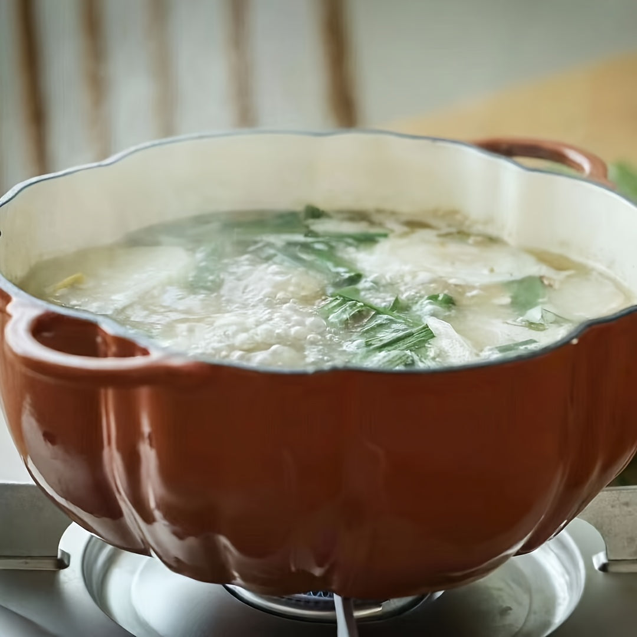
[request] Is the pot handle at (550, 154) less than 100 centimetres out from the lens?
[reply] Yes
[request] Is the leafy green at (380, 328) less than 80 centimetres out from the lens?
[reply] Yes
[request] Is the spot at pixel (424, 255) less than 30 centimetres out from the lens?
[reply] No
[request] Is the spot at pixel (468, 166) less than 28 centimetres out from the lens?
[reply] No
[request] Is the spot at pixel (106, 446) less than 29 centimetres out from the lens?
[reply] No
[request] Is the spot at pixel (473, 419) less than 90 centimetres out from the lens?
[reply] Yes
